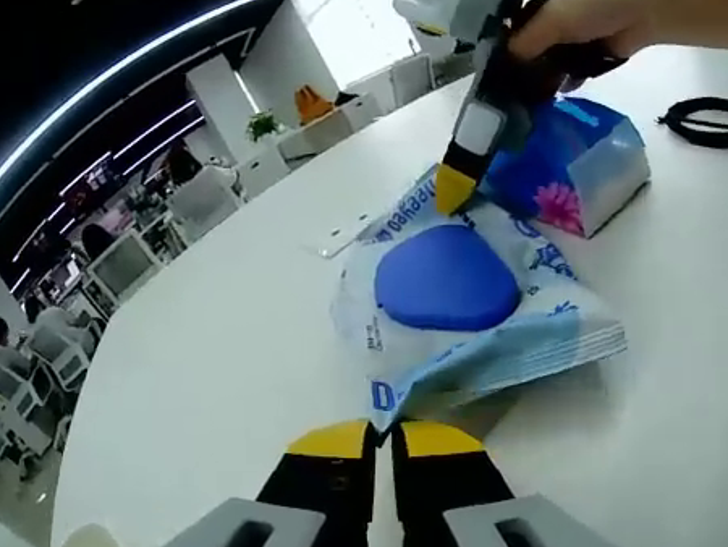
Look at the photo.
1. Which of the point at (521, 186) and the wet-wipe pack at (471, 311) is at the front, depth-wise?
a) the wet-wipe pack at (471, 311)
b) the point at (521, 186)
a
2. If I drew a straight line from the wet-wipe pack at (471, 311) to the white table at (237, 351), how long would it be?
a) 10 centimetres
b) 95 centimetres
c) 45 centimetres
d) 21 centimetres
d
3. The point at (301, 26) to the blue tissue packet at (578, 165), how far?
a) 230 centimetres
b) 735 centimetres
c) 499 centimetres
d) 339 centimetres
c
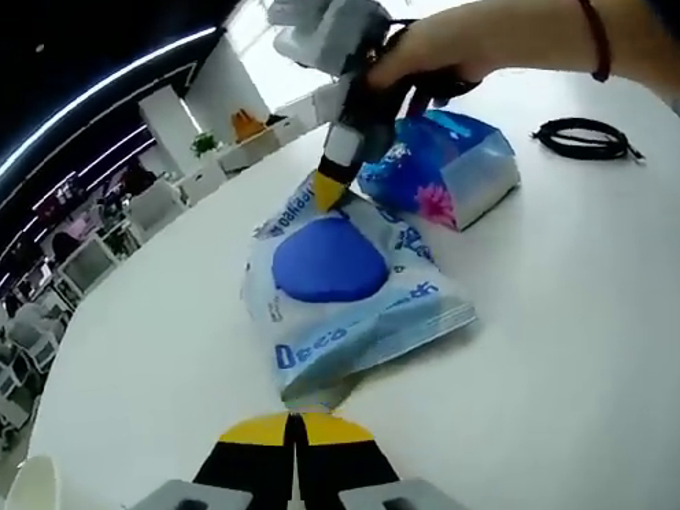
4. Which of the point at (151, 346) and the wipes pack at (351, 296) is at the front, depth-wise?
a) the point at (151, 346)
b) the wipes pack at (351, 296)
b
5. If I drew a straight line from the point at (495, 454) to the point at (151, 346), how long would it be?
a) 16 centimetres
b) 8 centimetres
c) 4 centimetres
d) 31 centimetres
d
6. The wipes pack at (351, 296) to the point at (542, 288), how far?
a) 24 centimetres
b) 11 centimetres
b
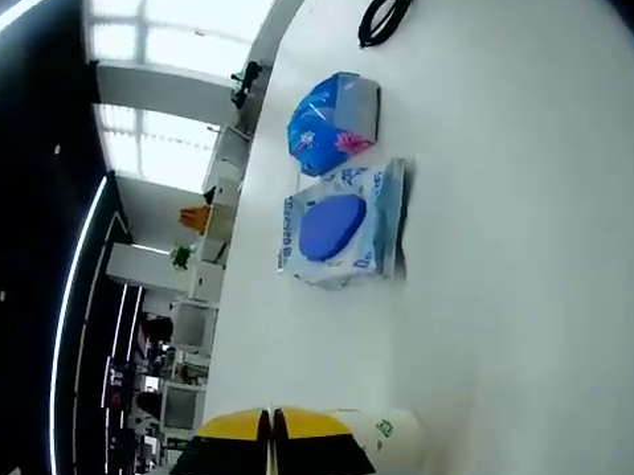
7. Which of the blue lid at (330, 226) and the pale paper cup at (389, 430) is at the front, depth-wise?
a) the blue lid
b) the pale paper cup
b
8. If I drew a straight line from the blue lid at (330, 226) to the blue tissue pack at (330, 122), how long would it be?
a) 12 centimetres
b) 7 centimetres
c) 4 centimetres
a
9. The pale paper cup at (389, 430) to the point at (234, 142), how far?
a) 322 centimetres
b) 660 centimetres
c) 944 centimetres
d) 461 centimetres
a
